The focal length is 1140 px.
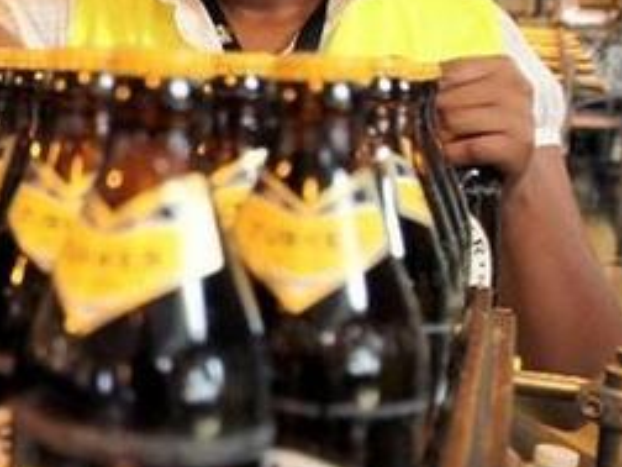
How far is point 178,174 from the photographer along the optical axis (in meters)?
0.51

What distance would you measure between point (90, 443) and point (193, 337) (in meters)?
0.06

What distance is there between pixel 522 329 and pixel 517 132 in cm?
32

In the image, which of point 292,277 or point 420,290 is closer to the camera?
point 292,277

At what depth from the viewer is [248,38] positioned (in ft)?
5.51

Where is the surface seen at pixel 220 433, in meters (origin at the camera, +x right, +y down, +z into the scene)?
(-0.04, 0.08, 0.48)

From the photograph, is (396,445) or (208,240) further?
(396,445)

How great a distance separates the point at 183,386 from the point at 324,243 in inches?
5.1

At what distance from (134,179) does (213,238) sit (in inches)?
1.7

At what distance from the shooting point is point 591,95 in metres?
8.52

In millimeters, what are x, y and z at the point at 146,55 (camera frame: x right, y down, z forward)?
(-75, -82, 524)

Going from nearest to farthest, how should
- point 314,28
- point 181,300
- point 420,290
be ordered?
1. point 181,300
2. point 420,290
3. point 314,28

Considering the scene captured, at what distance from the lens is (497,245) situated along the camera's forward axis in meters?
1.41

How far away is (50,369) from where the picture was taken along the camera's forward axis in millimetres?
486

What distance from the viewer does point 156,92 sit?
1.72 ft

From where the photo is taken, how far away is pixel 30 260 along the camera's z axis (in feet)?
1.90

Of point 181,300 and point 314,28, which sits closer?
point 181,300

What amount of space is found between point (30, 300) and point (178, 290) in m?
0.11

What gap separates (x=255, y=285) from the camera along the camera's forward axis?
1.91 ft

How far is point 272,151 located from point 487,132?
0.62 meters

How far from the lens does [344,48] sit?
160 cm

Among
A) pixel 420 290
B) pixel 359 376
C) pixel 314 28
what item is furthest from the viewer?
pixel 314 28

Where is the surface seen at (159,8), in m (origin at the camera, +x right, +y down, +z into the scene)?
(-0.23, -0.34, 1.71)
